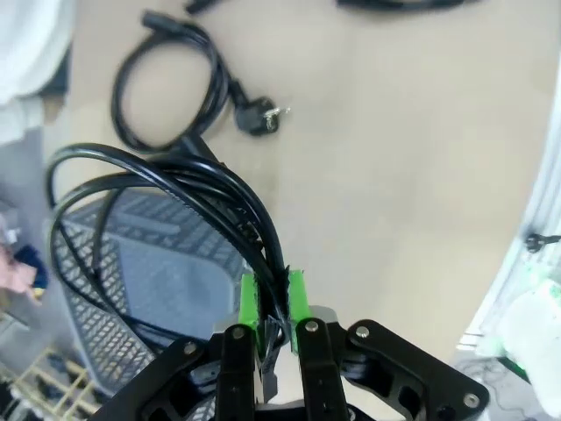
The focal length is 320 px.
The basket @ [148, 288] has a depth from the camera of 44.3 centimeters.
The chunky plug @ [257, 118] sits 28.9 centimeters from the camera.
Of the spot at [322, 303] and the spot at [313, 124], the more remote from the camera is the spot at [322, 303].
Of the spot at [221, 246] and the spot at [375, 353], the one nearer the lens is the spot at [375, 353].
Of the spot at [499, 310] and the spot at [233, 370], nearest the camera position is the spot at [233, 370].
